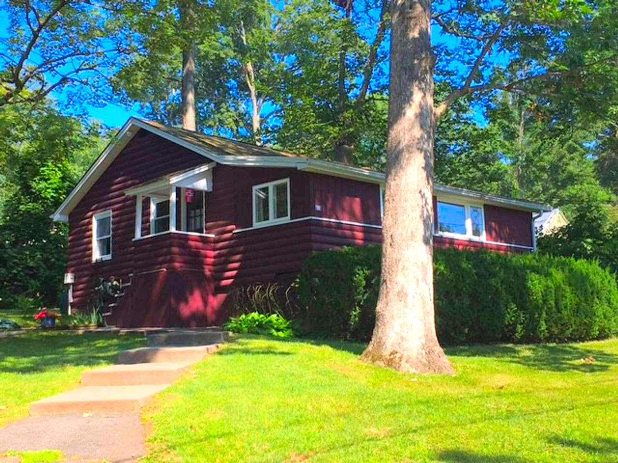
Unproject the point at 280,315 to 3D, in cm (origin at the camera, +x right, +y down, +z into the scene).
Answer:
(-66, 192, 1431)

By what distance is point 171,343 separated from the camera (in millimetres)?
10391

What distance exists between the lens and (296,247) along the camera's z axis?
48.1 feet

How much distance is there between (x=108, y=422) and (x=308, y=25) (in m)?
31.4

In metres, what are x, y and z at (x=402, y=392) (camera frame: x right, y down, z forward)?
(1.01, 1.74, 6.76)

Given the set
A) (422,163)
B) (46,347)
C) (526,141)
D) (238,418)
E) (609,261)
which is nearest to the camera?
(238,418)

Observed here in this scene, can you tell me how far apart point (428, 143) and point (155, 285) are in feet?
30.3

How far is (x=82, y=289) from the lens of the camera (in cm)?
1966

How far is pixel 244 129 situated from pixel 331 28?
17.2 metres

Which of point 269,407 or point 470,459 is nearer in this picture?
point 470,459

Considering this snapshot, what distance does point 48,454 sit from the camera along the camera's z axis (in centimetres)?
489

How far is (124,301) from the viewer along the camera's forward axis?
1684cm

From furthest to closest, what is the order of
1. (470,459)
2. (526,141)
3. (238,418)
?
(526,141) → (238,418) → (470,459)

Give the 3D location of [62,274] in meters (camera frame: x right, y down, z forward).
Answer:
(-9.11, 1.59, 23.06)

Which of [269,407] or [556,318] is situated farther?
[556,318]

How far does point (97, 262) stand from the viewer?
752 inches

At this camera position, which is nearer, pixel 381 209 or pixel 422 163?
pixel 422 163

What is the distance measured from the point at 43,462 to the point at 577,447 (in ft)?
13.3

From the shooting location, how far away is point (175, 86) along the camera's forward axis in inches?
1631

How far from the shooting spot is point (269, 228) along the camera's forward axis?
1530 centimetres

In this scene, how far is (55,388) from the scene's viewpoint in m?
7.53

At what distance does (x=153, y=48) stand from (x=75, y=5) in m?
2.18

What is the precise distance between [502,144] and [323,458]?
3457 cm
